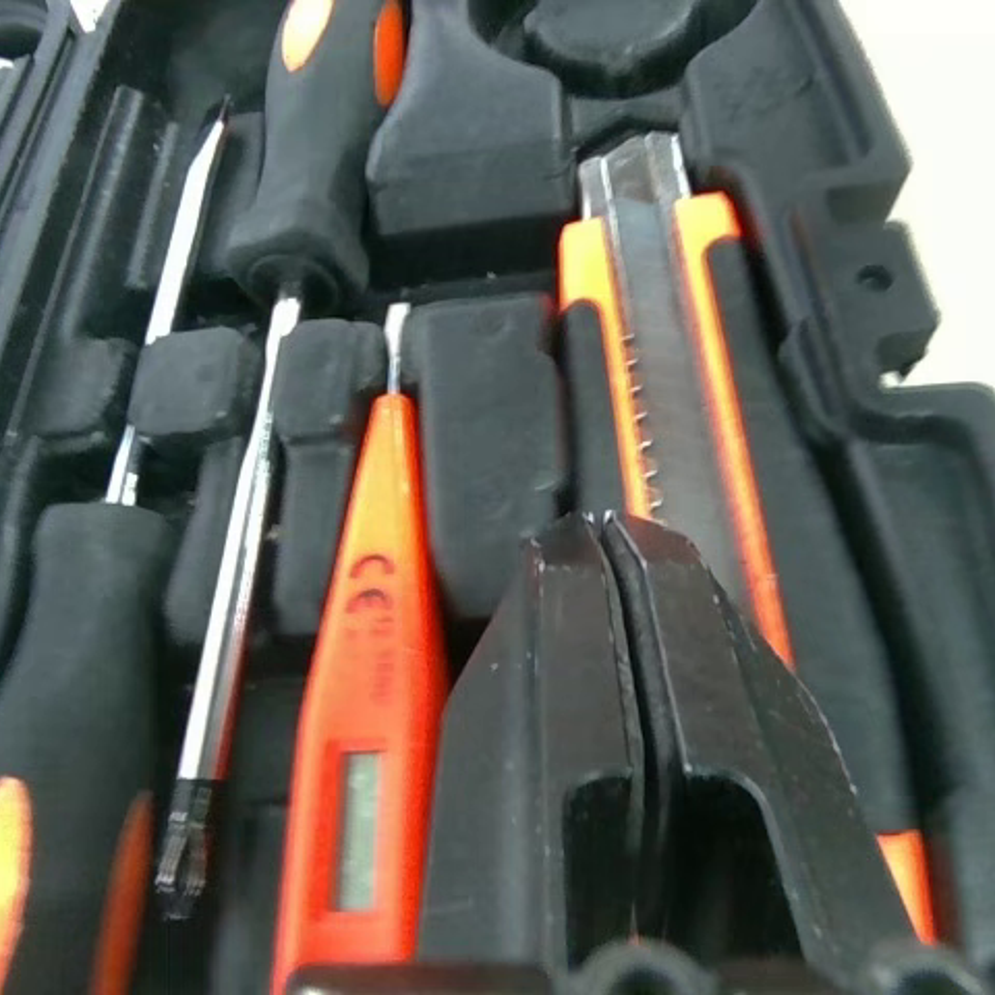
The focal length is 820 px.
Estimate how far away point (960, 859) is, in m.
0.08
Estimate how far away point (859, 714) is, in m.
0.09
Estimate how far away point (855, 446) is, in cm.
10.3
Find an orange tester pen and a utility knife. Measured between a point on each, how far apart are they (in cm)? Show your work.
Orange tester pen: at (372, 683), depth ≈ 9.6 cm
Utility knife: at (668, 394), depth ≈ 11.3 cm
Offset across the image ≈ 5.2 cm
Depth offset = 11.3 - 9.6 = 1.7 cm
Straight-line distance = √(offset across the image² + depth offset²) = √(5.2² + 1.7²) = 5.5 cm
